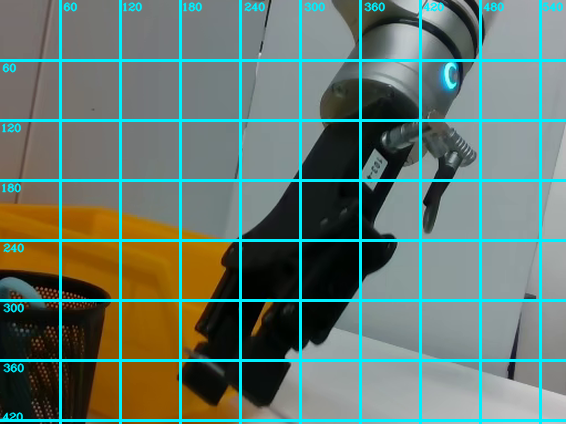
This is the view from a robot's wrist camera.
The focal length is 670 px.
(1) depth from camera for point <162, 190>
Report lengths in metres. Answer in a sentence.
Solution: Along the camera's viewing axis, point <162, 190> is 0.774 m out.
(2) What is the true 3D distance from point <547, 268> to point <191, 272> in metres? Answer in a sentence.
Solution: The vector from point <547, 268> to point <191, 272> has a length of 1.993 m.
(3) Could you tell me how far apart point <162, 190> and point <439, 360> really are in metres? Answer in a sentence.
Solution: The estimated distance from point <439, 360> to point <162, 190> is 0.381 m.
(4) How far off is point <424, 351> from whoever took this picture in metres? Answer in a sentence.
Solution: The z-distance from the camera to point <424, 351> is 0.850 m.
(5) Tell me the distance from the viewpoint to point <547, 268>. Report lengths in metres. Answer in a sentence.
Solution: Relative to the camera, point <547, 268> sits at a depth of 2.305 m.
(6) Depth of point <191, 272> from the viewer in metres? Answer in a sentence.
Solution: The camera is separated from point <191, 272> by 0.570 m.
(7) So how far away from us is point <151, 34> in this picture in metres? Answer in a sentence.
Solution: The z-distance from the camera to point <151, 34> is 0.691 m.
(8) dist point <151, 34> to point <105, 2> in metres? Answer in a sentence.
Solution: The Euclidean distance from point <151, 34> to point <105, 2> measures 0.077 m.
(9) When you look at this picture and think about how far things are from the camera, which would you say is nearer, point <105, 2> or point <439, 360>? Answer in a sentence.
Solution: When point <105, 2> and point <439, 360> are compared by distance to the camera, the closer is point <105, 2>.
